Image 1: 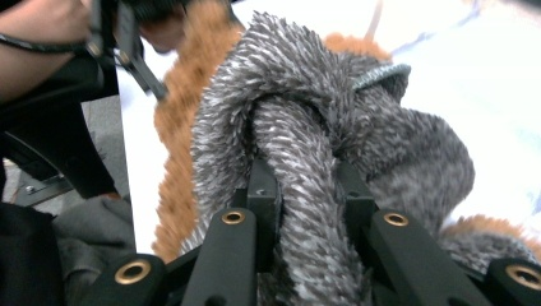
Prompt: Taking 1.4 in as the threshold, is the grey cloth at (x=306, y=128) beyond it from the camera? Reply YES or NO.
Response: YES

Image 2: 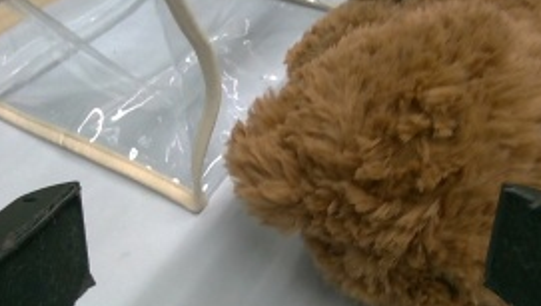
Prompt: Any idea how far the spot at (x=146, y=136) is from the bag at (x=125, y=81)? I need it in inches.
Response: about 2.6 in

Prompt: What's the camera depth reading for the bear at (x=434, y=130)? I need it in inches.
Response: about 5.0 in

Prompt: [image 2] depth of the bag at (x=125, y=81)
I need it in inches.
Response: about 13.3 in

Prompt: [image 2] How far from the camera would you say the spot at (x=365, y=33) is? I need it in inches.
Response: about 6.3 in

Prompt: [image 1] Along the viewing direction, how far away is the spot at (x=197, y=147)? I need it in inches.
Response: about 3.8 in

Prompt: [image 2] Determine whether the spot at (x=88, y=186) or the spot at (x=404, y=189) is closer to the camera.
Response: the spot at (x=404, y=189)

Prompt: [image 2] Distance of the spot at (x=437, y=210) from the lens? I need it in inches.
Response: about 4.9 in

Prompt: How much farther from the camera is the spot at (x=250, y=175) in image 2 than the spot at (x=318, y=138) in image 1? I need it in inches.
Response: 3.0 in

